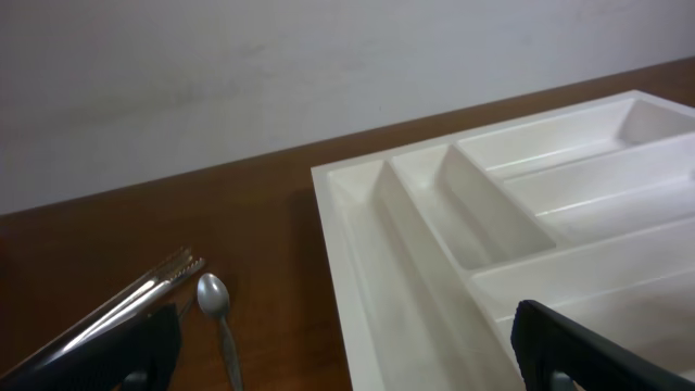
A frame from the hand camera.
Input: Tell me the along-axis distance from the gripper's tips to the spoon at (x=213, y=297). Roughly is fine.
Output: 18cm
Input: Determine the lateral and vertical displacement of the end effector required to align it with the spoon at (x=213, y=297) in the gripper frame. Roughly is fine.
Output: left: 12cm, then down: 15cm
